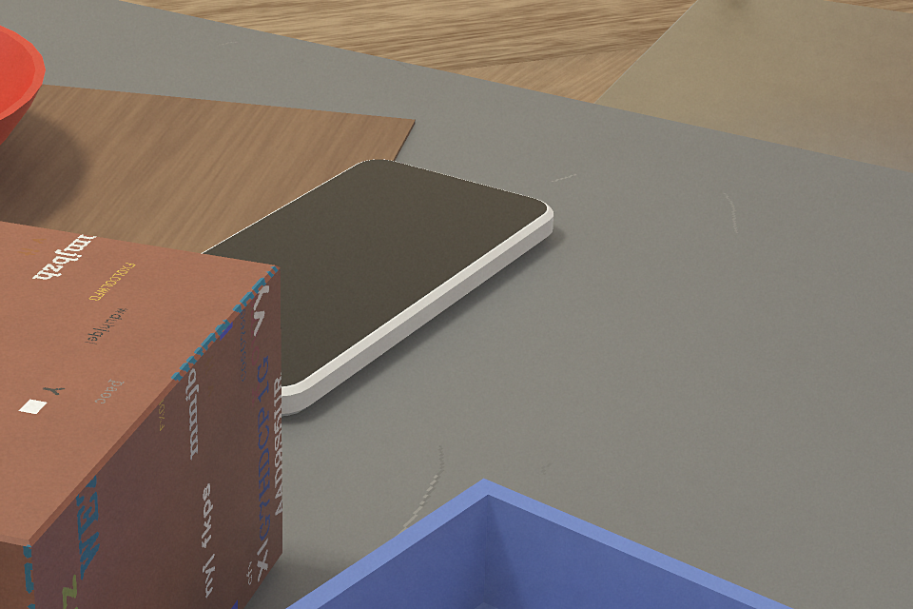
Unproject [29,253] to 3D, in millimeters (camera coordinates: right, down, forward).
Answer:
(-88, -11, 444)

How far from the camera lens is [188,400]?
40.5cm

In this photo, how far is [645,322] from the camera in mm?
586

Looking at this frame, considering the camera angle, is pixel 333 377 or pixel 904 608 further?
pixel 333 377

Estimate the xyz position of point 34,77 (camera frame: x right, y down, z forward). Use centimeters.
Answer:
(-12.6, -6.8, 64.0)

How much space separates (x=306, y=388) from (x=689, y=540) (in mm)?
105

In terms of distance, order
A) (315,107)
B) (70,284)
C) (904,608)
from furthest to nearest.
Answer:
(315,107) > (904,608) > (70,284)

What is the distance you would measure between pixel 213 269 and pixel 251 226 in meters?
0.172

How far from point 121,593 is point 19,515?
0.128 feet

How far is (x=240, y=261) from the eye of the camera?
1.456ft

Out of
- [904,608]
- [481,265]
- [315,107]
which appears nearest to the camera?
[904,608]

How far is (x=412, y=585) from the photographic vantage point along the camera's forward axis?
433mm

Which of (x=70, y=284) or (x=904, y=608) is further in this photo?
(x=904, y=608)

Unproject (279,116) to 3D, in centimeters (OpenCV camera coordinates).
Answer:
(-5.9, -6.2, 71.0)

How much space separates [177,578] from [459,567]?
6.3 cm

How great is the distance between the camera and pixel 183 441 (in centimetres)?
40.5

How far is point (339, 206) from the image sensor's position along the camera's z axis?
24.64 inches

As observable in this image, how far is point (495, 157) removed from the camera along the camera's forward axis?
2.254ft

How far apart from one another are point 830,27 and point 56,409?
1770mm

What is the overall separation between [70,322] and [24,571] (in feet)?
0.257

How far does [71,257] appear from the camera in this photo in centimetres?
44.3

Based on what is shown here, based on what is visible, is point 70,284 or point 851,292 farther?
point 851,292

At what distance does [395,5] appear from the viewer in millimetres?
3174
